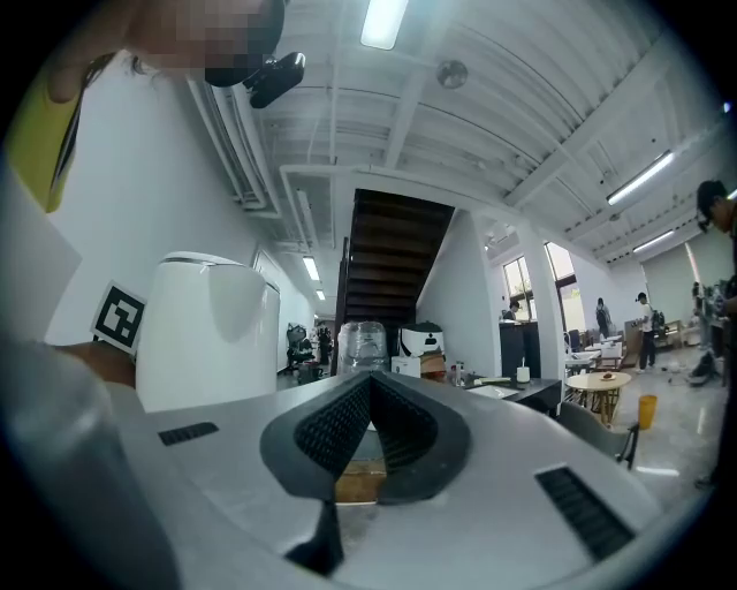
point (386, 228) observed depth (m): 2.18
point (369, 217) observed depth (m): 2.12
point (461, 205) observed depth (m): 1.82
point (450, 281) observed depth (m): 2.27
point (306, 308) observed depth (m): 5.05
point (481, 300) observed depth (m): 1.66
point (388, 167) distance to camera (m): 1.47
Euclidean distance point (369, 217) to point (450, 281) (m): 1.40
